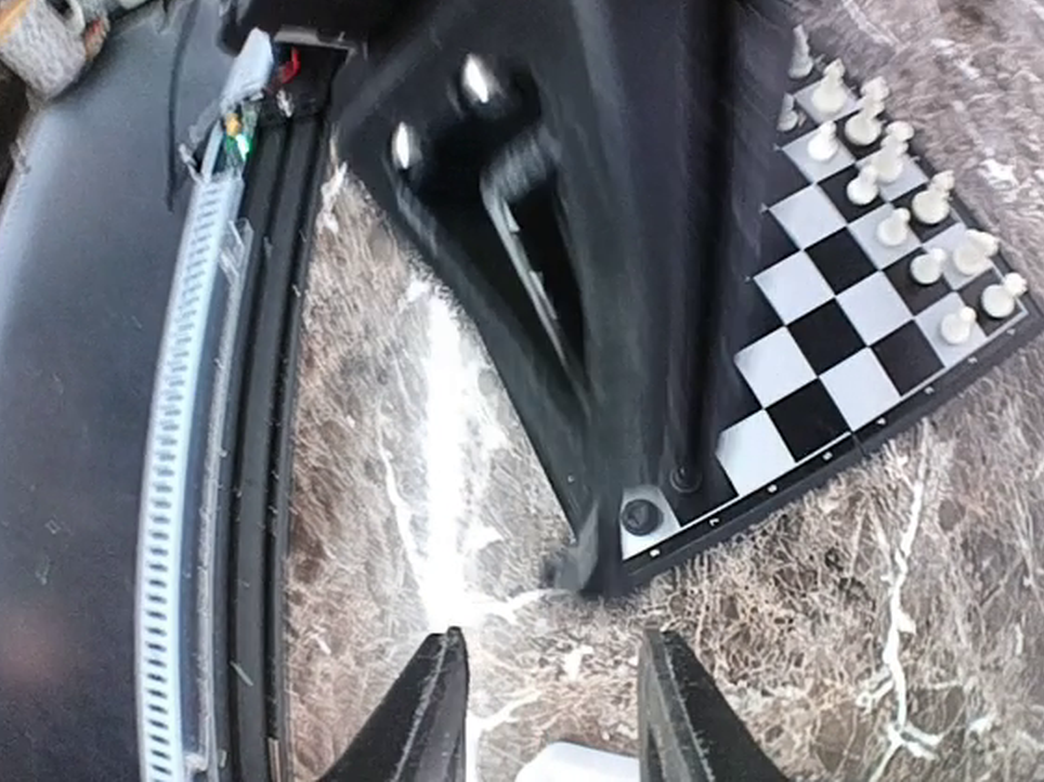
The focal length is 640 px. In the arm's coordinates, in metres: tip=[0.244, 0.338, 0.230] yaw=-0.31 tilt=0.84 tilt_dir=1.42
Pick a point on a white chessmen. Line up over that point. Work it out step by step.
White chessmen: at (1000, 298)
Spot straight below the gripper: (636, 607)
Offset right in the picture ≈ 0.207 m
Offset up in the picture ≈ 0.137 m
Picture right, in the arm's axes = (cos(yaw), sin(yaw)) = (cos(-0.31), sin(-0.31)) = (0.952, -0.305)
Picture up, in the arm's axes = (-sin(yaw), cos(yaw)) = (0.305, 0.952)
Move = offset right × picture right + offset up × picture up = 0.207 × (0.952, -0.305) + 0.137 × (0.305, 0.952) = (0.239, 0.067) m
Goal = tip + move = (0.244, 0.338) + (0.239, 0.067) = (0.483, 0.405) m
Distance to move = √(0.239² + 0.067²) = 0.248 m
Lined up to begin with (within 0.02 m)? 0.248 ≥ 0.02, so no
